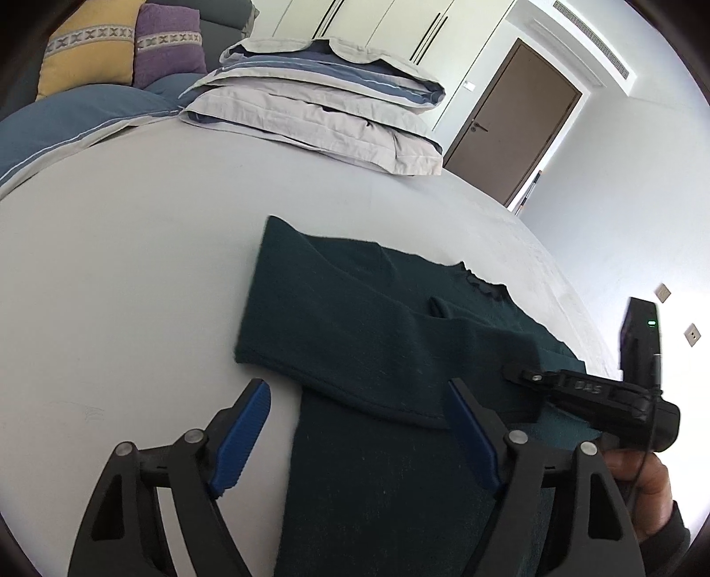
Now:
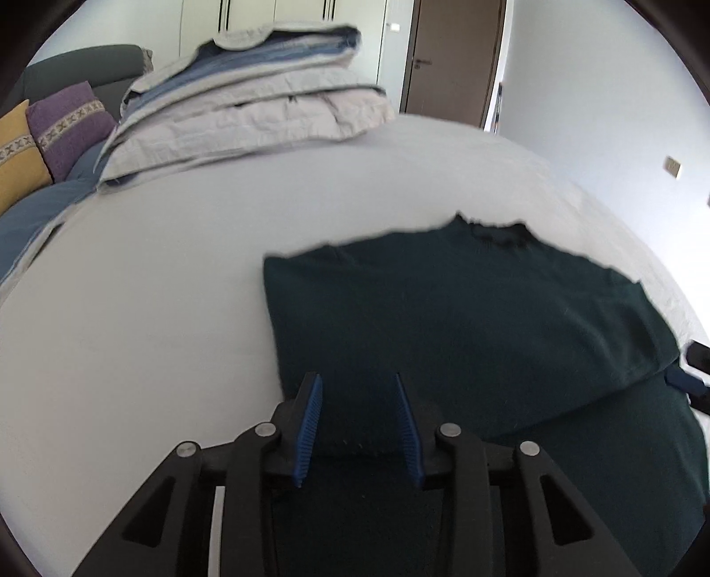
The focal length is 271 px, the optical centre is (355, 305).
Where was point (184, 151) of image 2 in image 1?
[268, 123]
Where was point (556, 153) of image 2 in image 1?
[563, 250]
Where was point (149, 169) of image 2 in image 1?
[232, 123]
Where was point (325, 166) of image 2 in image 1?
[376, 189]
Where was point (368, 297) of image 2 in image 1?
[393, 284]
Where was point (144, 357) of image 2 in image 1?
[225, 258]
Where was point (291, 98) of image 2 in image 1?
[369, 123]
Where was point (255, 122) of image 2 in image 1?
[334, 129]
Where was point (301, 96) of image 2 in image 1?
[377, 125]
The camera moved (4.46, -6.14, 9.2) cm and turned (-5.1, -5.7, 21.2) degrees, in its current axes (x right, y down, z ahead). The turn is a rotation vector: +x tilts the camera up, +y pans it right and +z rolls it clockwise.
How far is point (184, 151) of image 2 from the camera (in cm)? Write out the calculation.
Same point in image 1: (268, 123)
Lens distortion: too large to triangulate
Estimated depth ~ 40.4 cm
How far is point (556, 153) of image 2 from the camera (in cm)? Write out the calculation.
Same point in image 1: (563, 250)
Lens distortion: too large to triangulate
Estimated depth ~ 134.7 cm
